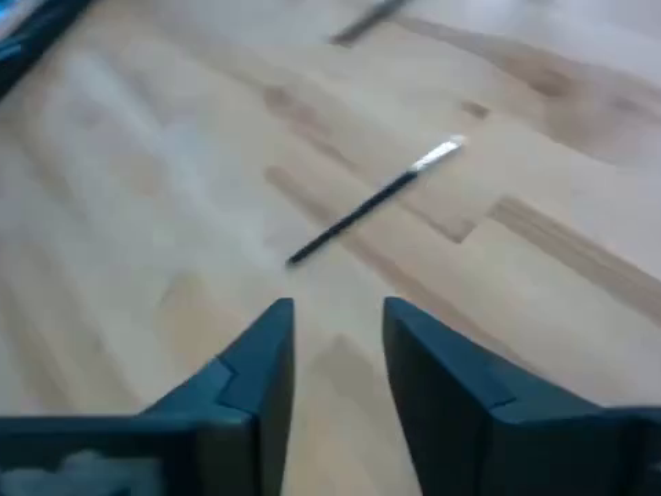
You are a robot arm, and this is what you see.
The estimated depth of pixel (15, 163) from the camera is 477 mm.
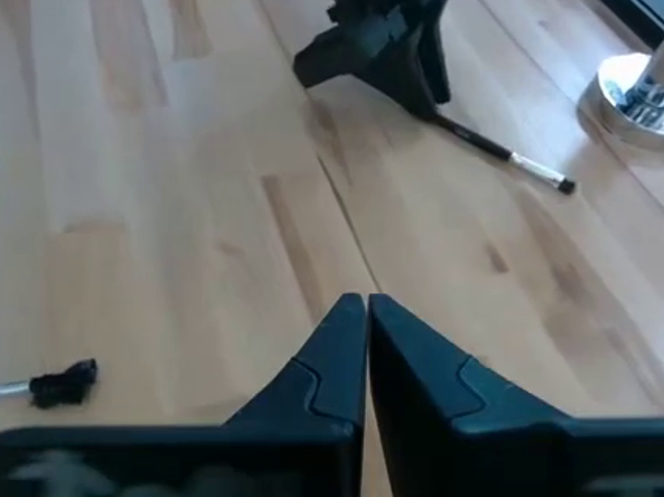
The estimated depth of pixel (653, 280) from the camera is 336 mm.
